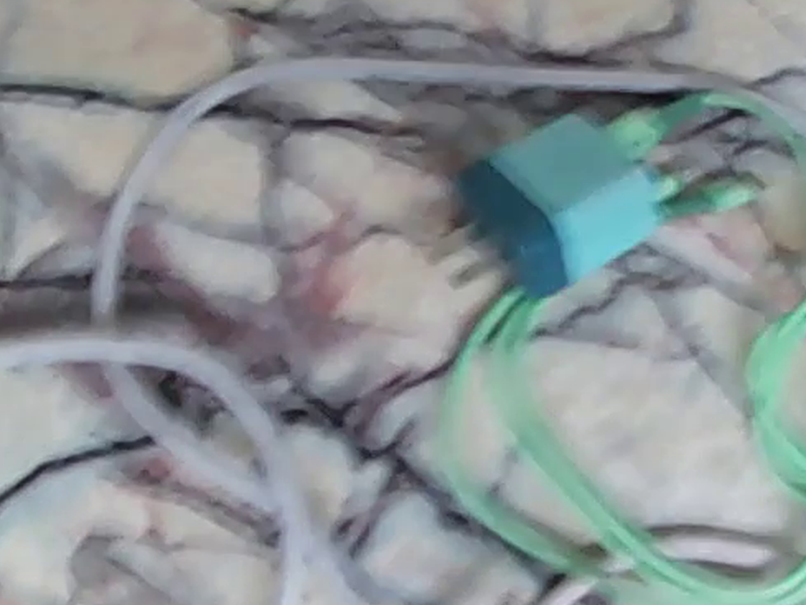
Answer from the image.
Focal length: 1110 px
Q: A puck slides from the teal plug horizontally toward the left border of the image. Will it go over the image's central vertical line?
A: yes
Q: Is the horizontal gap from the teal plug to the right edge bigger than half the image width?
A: no
